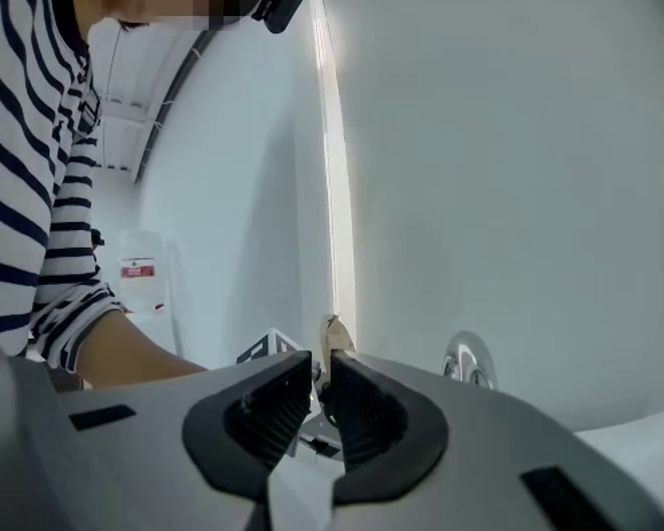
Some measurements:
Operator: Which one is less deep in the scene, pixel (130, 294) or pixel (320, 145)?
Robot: Pixel (320, 145)
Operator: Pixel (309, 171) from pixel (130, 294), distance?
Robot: 1.076 m
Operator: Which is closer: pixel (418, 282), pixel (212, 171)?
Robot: Pixel (418, 282)
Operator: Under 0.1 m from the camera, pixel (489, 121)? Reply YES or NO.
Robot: NO
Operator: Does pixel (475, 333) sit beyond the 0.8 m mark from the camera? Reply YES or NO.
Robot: NO
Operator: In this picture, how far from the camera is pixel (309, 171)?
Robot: 0.403 m
